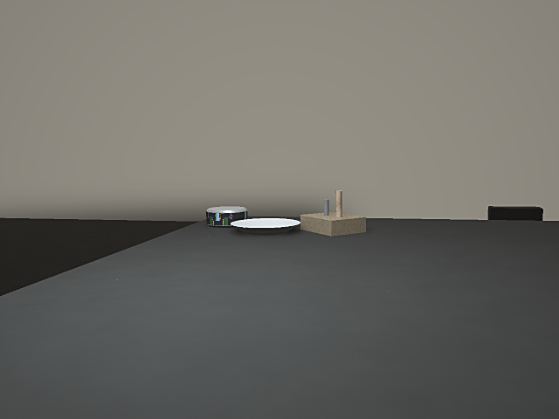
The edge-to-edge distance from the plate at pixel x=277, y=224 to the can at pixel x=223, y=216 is 2 cm.
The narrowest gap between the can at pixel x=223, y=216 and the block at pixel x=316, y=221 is 12 cm.
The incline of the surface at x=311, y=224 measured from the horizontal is 90 deg.
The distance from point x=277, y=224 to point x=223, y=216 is 11 cm.
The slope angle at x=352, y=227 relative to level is 90 deg.
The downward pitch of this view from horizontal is 7 deg.
